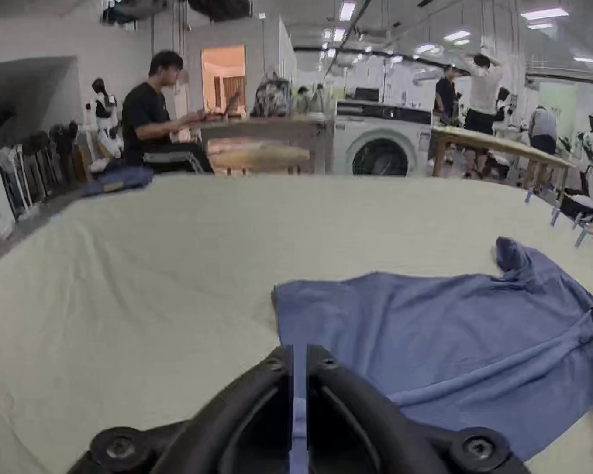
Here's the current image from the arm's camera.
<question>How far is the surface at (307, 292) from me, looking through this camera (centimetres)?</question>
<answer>36.6</answer>
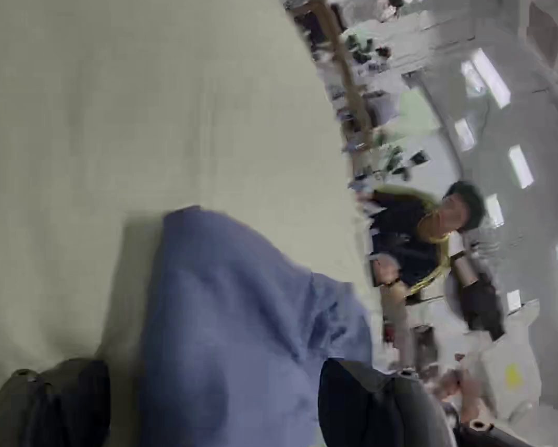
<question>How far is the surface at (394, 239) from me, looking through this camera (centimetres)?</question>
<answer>139.2</answer>
